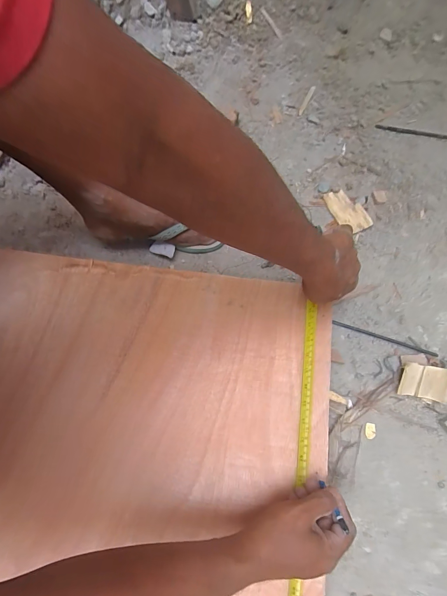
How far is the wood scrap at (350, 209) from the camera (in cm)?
58.0
